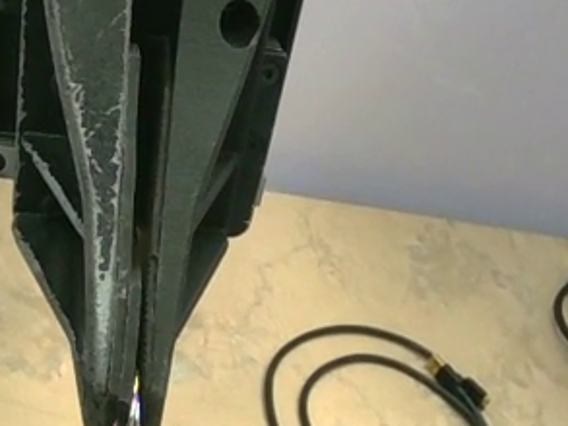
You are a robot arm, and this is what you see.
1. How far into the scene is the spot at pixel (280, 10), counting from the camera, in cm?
20.4 centimeters
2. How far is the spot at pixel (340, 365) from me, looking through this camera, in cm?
63.4 centimeters
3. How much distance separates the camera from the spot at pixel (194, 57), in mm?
165 millimeters
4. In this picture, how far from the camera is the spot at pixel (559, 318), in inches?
30.2 inches
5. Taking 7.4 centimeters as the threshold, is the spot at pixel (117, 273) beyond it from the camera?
yes
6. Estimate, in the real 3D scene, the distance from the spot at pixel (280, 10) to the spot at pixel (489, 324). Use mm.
577 millimeters
